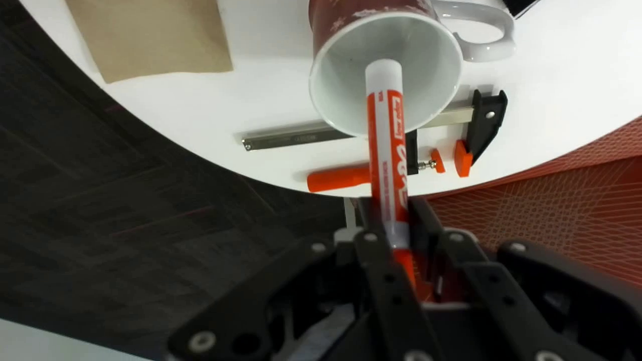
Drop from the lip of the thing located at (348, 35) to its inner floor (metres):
0.088m
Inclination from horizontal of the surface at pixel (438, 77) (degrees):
81°
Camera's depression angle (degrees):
38°
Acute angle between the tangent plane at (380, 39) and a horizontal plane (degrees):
12°
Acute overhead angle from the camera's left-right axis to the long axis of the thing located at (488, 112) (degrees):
82°
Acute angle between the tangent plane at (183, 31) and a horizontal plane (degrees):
2°
